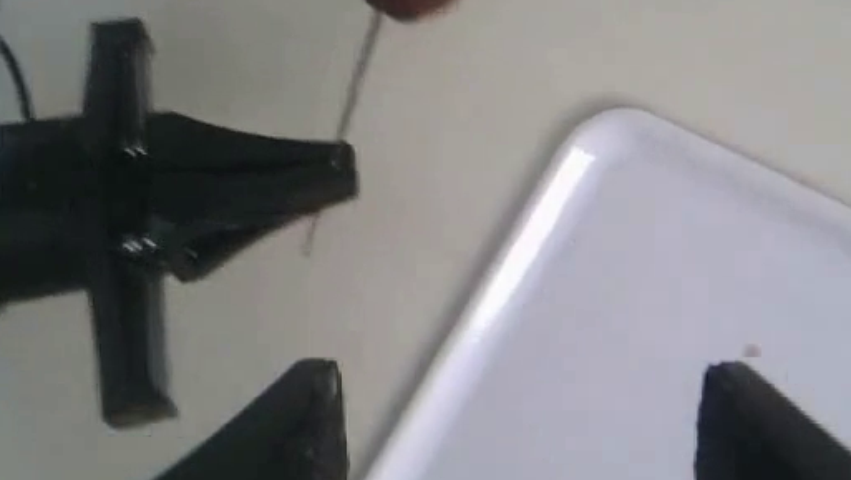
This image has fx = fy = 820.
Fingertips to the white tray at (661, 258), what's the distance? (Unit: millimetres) 220
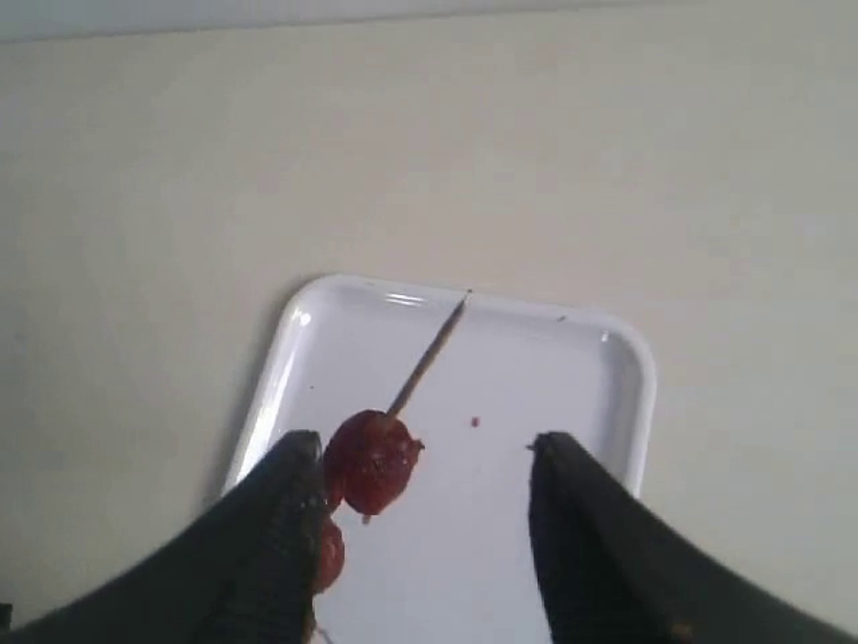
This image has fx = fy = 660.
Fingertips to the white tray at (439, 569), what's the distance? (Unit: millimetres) 210
